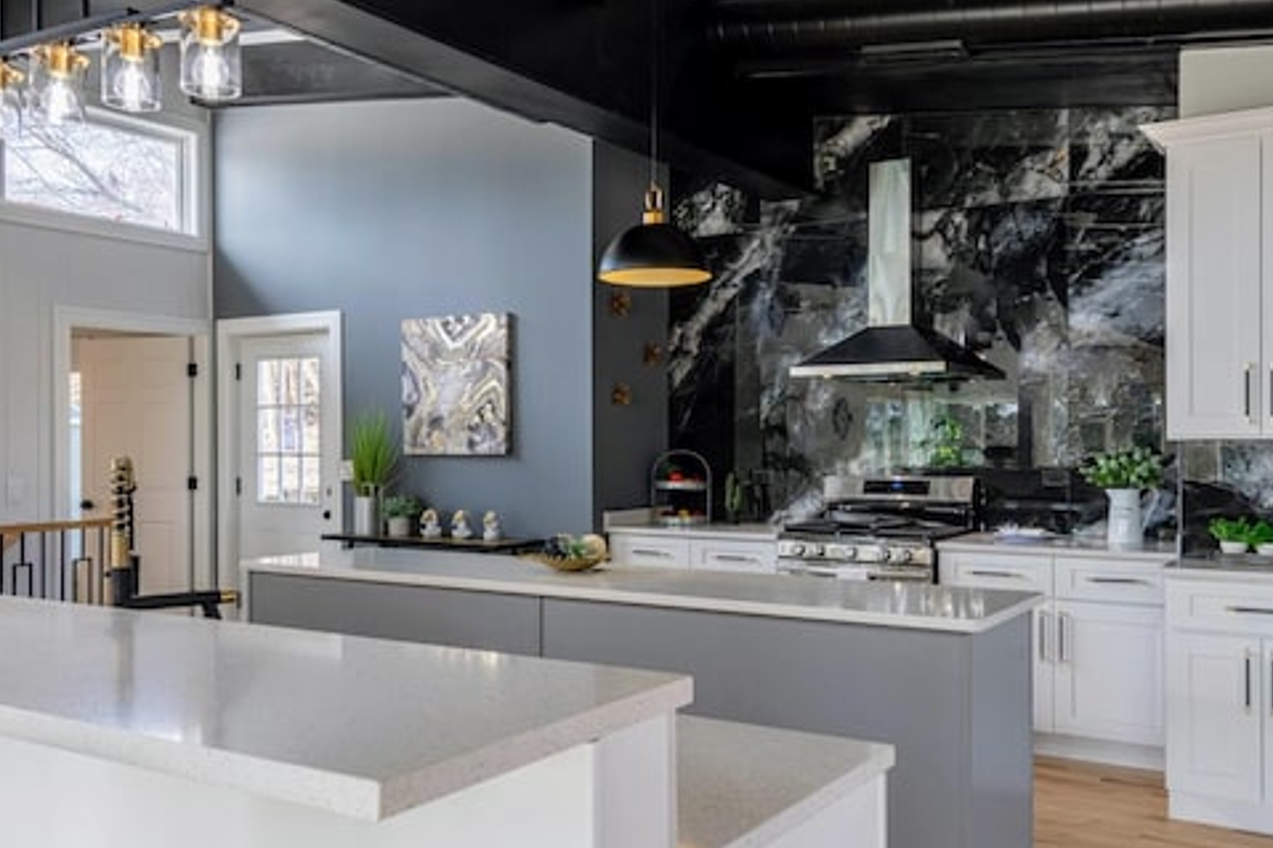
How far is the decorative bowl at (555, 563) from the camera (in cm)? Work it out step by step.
Edges: (516, 556), (604, 565)
Real size ~ 27.6 cm
Apparent size = sqrt((604 - 516)**2 + (565 - 556)**2) = 88 px
Focal length ~ 1220 px
Depth = focal length * real size / apparent size = 1220 * 27.6 / 88 = 382.6 cm
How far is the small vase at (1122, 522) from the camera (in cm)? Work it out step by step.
Edges: (1124, 488), (1124, 549)
Real size ~ 25.9 cm
Apparent size = 549 - 488 = 61 px
Depth = focal length * real size / apparent size = 1220 * 25.9 / 61 = 518.0 cm
